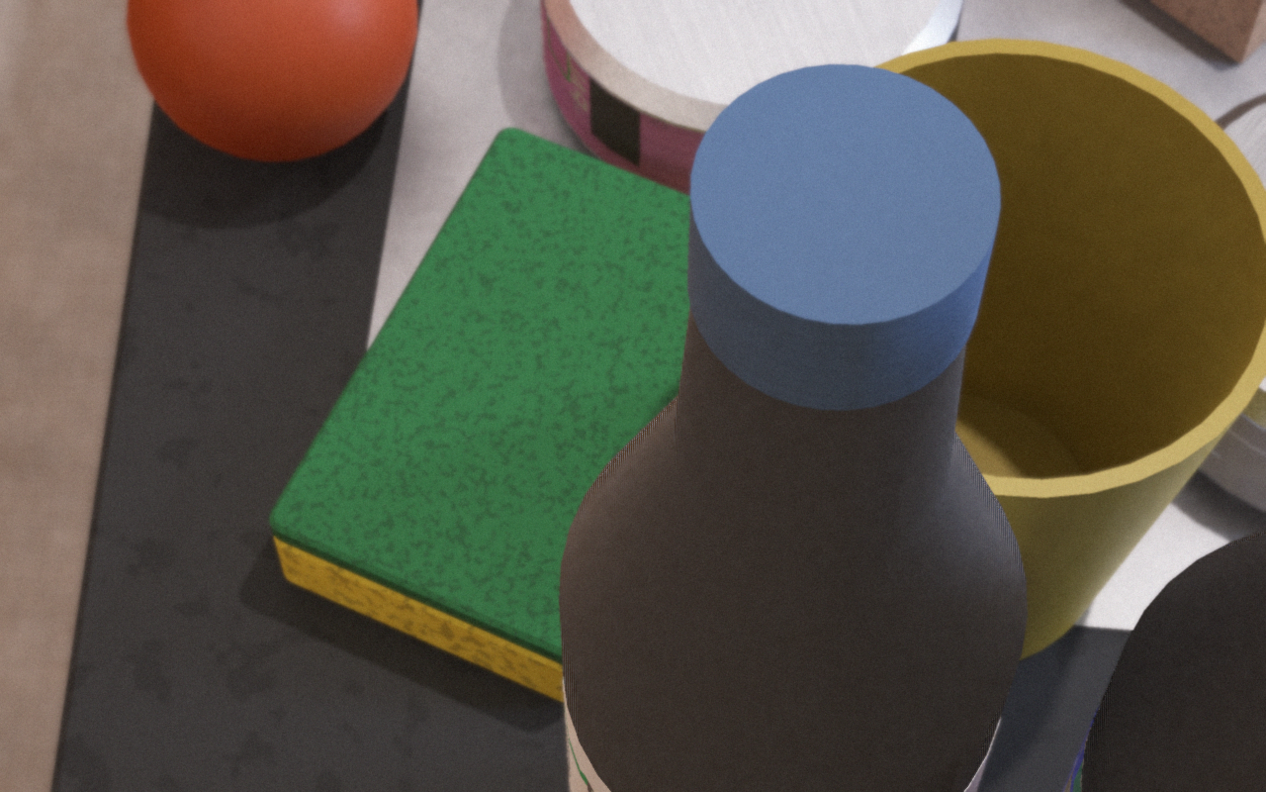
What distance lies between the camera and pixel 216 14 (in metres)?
0.484

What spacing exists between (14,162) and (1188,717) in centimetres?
104.2

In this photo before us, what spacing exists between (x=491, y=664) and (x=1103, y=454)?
11.9cm

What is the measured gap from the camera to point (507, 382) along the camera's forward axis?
476 mm

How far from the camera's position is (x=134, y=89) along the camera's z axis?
1.291 m

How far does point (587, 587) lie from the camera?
0.322m

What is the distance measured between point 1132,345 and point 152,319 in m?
0.191

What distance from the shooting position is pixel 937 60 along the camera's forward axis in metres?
0.423

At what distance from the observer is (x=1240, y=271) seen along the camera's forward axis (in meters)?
0.416

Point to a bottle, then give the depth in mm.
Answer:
[806, 473], 272 mm

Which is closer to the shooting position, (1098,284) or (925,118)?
(925,118)

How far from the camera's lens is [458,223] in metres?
0.493

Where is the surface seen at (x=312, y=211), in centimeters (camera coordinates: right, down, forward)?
(-6.5, -3.7, 52.4)

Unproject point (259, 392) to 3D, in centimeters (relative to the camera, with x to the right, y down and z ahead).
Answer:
(-7.2, -0.1, 50.4)

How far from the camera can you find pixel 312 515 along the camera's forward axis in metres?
0.463

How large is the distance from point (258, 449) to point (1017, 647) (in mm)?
210

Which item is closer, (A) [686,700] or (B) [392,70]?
(A) [686,700]

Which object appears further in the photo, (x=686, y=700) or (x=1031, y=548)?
(x=1031, y=548)
